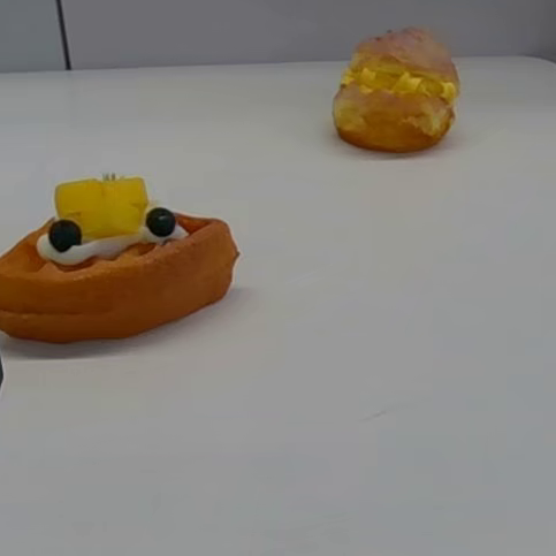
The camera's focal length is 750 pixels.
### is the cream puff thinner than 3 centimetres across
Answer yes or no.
No

